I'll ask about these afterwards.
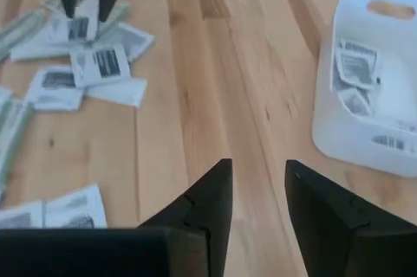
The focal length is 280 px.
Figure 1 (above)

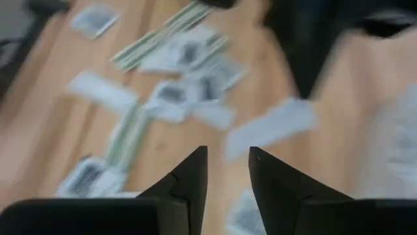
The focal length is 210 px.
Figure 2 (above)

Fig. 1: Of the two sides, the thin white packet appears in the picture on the left.
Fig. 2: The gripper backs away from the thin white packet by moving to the right.
